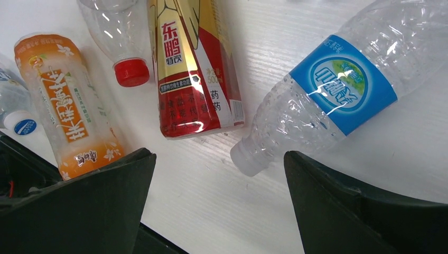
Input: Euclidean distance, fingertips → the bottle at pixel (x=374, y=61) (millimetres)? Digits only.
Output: 111
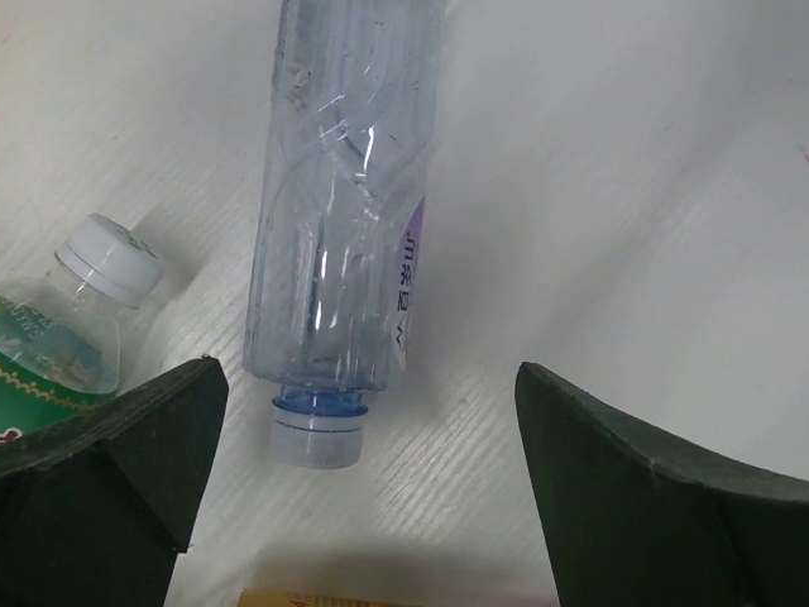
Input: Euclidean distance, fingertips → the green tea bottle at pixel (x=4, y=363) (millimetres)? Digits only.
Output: 103
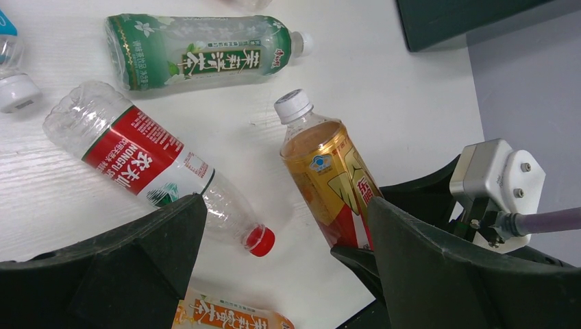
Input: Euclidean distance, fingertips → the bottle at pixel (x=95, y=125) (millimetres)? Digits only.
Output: 172
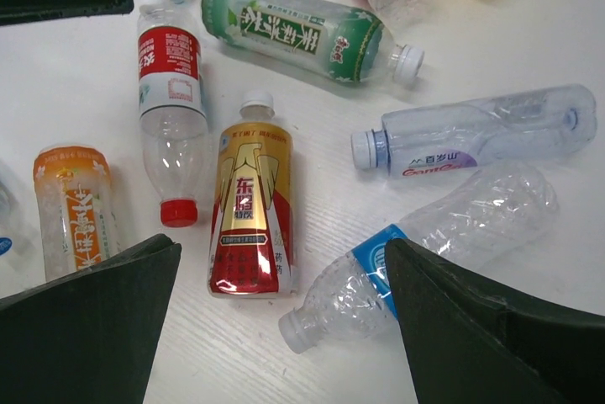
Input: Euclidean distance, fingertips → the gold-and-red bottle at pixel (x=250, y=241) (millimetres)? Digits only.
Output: 123
